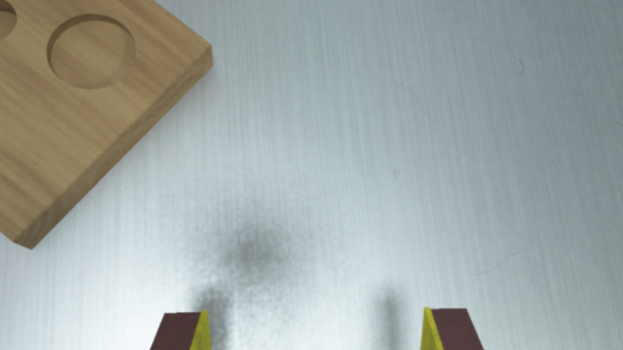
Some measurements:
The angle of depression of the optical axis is 72 degrees.
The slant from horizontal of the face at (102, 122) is 0 degrees.
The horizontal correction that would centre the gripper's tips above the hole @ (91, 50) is 0.114 metres.
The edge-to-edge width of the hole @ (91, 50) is 0.028 metres.
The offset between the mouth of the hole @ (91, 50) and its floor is 0.004 metres.
